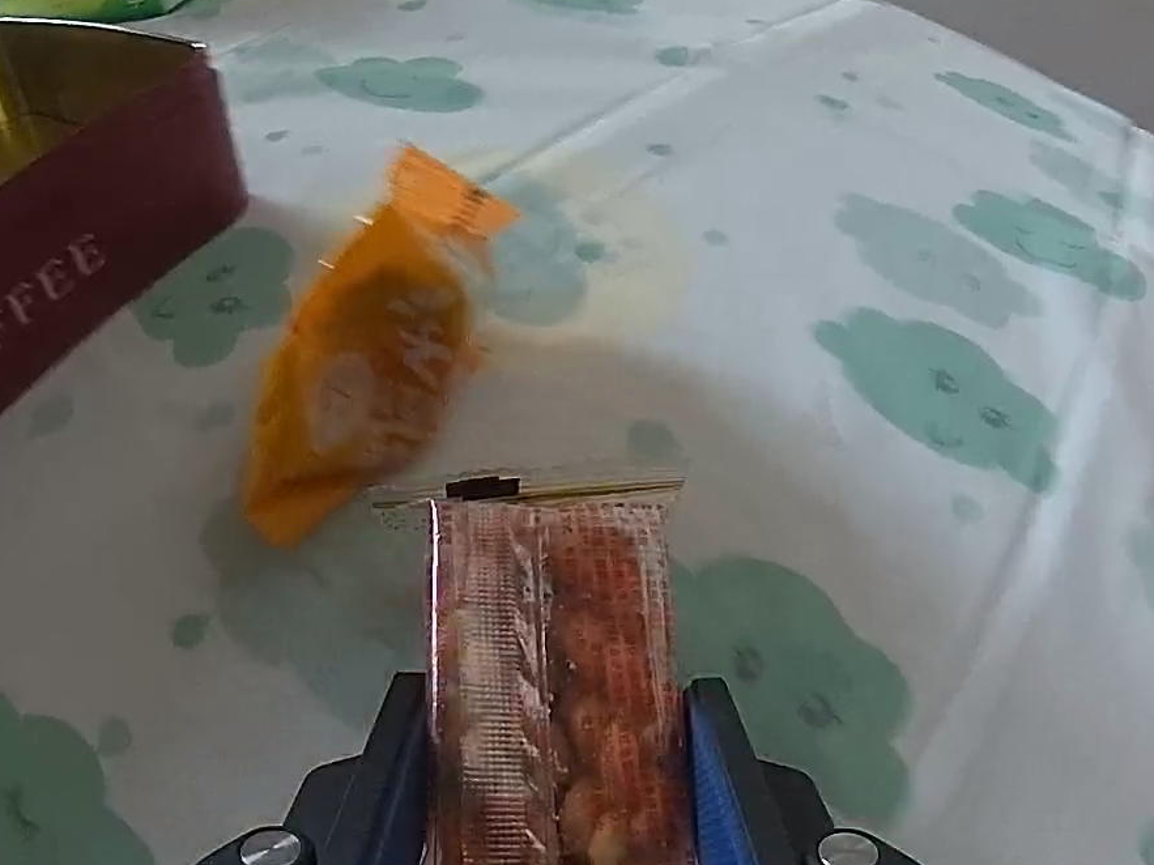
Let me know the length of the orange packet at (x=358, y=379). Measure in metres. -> 0.077 metres.
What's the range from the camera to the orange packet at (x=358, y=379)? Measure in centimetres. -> 13.8 centimetres.
